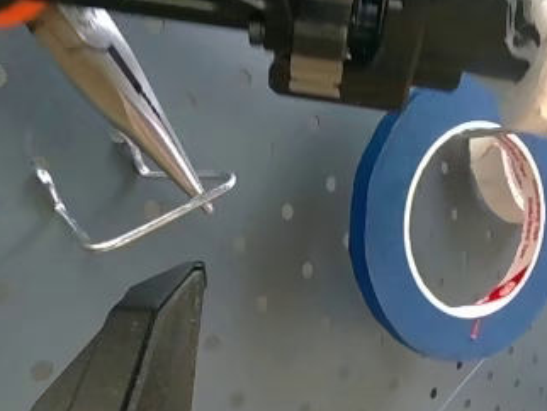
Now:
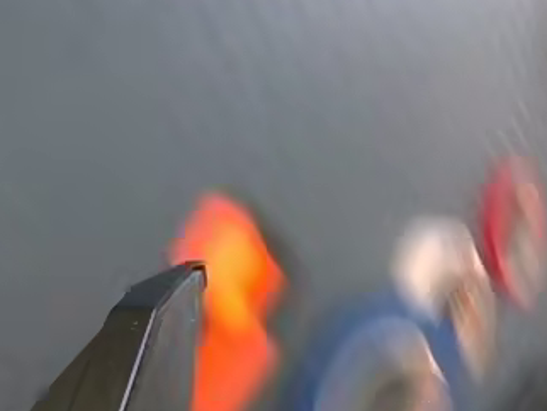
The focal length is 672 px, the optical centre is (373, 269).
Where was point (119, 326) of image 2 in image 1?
on the gripper
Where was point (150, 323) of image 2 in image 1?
on the gripper
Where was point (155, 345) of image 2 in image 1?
on the gripper
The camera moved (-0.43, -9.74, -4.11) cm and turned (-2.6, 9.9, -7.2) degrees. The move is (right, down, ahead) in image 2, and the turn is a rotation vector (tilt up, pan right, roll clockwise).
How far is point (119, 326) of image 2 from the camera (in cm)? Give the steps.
In image 1: it moves with the camera, so can't triangulate
Depth by eye: about 9.7 cm
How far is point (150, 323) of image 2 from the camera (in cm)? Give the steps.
In image 1: it moves with the camera, so can't triangulate
Depth by eye: about 9.7 cm
